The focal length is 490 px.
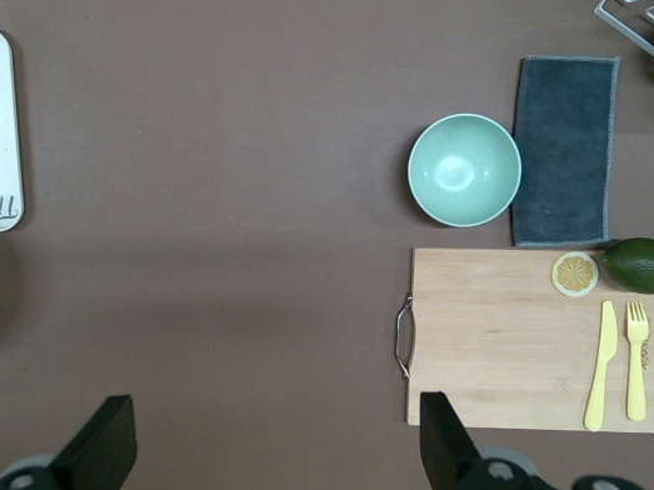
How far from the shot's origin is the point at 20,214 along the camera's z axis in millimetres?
622

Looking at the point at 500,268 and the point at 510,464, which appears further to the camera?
the point at 500,268

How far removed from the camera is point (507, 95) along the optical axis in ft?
2.004

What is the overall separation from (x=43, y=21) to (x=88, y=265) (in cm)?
32.2

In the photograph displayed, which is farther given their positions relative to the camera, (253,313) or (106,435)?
(253,313)

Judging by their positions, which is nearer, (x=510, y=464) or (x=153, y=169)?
(x=510, y=464)

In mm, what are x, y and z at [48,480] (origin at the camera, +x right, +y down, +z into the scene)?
(-61, 51, 105)

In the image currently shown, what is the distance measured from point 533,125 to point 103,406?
1.992ft

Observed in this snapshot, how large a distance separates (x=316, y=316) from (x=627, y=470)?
1.517 ft

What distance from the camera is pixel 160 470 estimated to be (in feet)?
2.194

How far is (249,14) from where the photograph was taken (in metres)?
0.596

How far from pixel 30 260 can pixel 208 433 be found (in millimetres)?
334

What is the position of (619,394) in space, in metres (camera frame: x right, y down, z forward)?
(0.381, 0.194, 0.647)

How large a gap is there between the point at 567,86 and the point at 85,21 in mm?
619

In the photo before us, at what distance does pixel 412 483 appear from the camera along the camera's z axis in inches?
26.38

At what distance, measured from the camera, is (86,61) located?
603mm

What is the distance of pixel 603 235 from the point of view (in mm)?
631

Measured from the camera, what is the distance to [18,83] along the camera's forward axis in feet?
1.986

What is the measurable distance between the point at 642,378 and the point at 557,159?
1.004ft

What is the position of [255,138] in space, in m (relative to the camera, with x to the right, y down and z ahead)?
(-0.092, -0.138, 0.616)

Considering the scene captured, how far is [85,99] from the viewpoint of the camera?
609 millimetres
